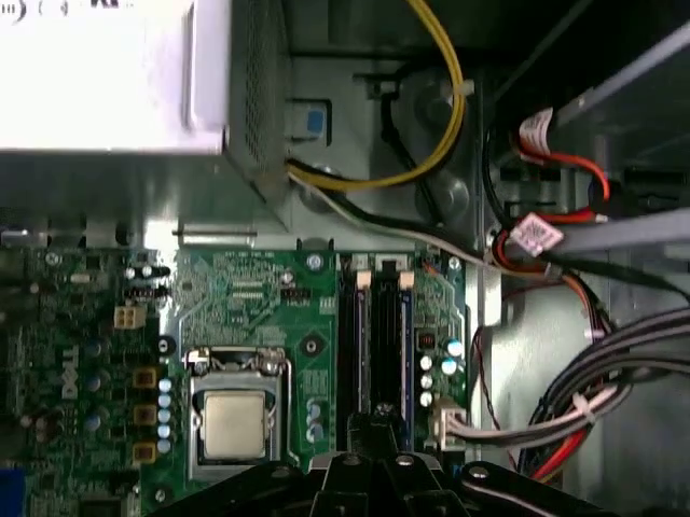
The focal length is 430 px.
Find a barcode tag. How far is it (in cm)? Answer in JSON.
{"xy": [535, 236], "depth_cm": 15.4}
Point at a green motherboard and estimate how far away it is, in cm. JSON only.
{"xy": [135, 352], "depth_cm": 21.6}
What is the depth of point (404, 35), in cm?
21.4
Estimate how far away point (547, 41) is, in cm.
17.9
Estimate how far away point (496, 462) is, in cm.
23.1
